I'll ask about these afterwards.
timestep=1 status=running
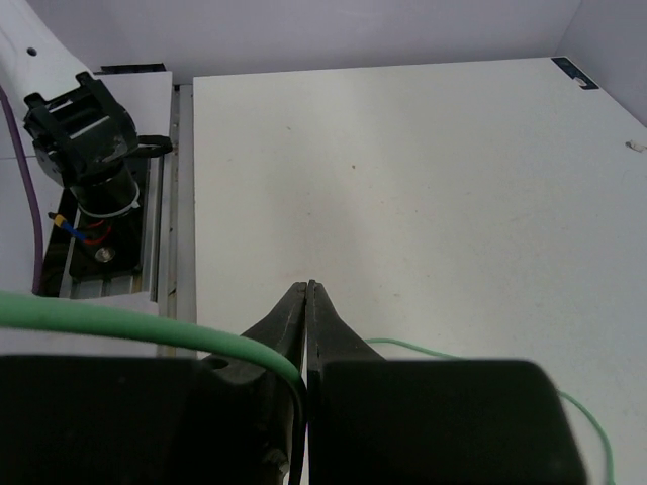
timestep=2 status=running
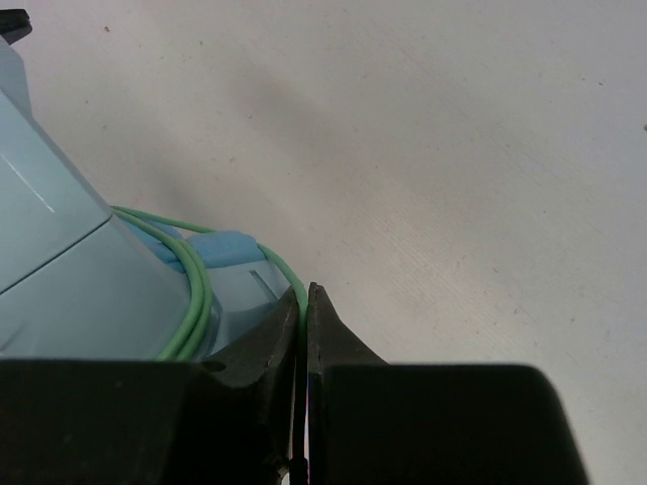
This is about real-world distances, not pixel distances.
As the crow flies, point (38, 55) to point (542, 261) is 55.0 cm.
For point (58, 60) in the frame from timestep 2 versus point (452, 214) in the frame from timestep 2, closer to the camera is point (452, 214) in the frame from timestep 2.
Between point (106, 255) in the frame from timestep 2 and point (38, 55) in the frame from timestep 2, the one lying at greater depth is point (38, 55) in the frame from timestep 2.
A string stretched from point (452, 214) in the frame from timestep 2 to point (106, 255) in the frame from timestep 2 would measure 31.1 cm.
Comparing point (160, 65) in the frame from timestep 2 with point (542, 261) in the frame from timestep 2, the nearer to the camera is point (542, 261) in the frame from timestep 2.
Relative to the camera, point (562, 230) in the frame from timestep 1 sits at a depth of 48.1 cm.
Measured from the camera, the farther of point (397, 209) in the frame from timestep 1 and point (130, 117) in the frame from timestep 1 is point (397, 209) in the frame from timestep 1.
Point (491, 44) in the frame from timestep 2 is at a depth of 36.3 cm.
